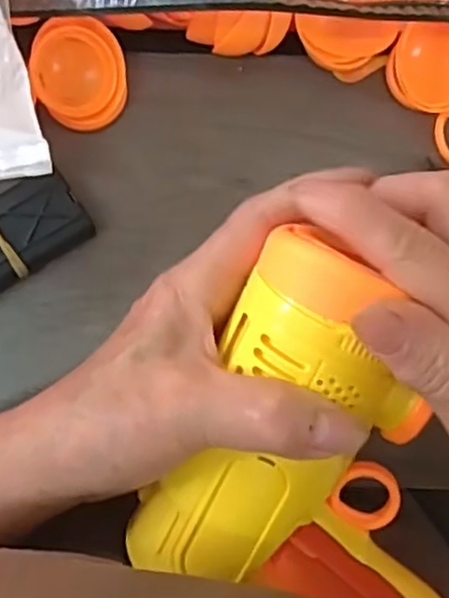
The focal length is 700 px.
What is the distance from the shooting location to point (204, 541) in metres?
0.23

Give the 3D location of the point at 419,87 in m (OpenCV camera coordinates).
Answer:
(0.084, -0.091, 0.294)

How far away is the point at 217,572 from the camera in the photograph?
23.5cm

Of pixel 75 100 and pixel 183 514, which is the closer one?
pixel 183 514

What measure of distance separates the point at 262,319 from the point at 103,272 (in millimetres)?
100

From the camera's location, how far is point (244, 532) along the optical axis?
230 mm

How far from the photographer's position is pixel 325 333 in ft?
0.68

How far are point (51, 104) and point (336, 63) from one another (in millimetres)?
123

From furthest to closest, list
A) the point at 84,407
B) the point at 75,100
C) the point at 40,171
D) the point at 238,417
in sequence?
1. the point at 75,100
2. the point at 40,171
3. the point at 84,407
4. the point at 238,417

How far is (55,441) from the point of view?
0.731 ft

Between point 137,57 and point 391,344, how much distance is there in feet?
0.58

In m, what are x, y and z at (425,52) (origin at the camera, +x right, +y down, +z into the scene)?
(0.086, -0.105, 0.290)

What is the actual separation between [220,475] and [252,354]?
0.04 meters

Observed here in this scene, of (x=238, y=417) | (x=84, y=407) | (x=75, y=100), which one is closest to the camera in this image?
(x=238, y=417)

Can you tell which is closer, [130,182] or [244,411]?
[244,411]

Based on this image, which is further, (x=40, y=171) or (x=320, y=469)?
(x=40, y=171)

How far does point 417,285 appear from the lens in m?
0.20

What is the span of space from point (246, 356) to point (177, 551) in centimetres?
7.1

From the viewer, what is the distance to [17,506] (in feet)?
0.74

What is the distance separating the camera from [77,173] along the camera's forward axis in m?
0.29

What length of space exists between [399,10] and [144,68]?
0.359 ft

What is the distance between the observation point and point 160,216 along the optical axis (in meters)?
0.30

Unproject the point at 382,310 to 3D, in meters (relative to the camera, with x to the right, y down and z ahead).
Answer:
(0.044, 0.003, 0.192)
